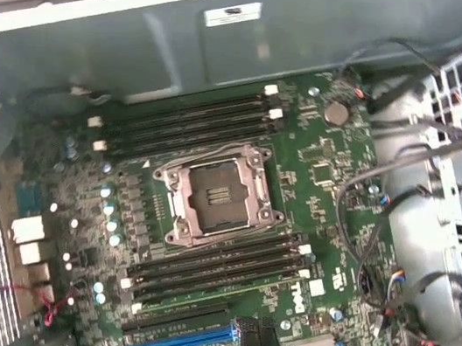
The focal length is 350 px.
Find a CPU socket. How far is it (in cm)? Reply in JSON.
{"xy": [218, 188], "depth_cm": 29.6}
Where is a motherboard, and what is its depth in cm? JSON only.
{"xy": [183, 212], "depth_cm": 29.0}
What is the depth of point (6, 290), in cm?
24.9
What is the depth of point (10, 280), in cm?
25.4
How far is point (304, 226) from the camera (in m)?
0.300
